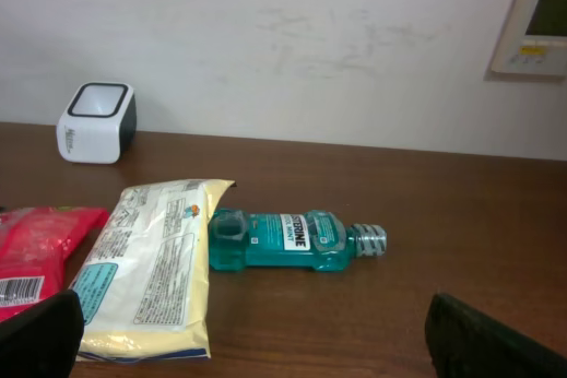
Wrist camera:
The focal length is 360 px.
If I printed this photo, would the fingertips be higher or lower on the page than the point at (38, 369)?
Higher.
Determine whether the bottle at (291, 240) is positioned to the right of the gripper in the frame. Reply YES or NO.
YES.
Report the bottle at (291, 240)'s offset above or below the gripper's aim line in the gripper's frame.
Down 119 mm.
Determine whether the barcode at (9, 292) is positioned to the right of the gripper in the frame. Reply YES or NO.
NO.
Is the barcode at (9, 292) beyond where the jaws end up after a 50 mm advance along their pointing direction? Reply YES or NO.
YES.
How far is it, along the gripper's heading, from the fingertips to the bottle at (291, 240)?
208 mm.
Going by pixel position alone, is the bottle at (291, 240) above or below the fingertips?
Above.
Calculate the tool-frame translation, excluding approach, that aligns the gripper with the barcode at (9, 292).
Left 185 mm / down 116 mm.
